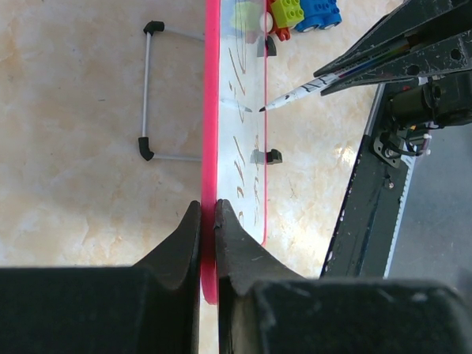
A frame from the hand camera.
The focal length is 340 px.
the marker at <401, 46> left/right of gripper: Right.
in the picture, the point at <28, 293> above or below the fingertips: Below.
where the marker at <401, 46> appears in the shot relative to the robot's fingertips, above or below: Above.
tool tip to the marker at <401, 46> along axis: 13.7 cm.
